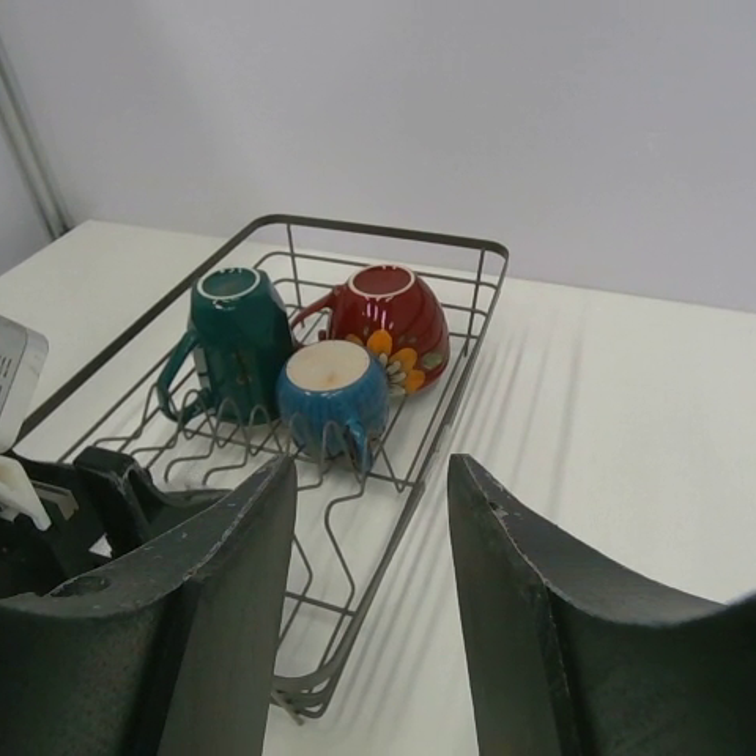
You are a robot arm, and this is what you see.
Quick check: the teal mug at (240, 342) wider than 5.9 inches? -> no
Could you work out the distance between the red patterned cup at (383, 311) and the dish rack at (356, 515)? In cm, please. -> 16.1 centimetres
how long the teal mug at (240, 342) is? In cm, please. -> 11.7 centimetres
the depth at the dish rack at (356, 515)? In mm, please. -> 459 millimetres
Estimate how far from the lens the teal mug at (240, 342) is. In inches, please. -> 17.9 inches
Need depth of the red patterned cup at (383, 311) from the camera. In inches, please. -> 19.4 inches
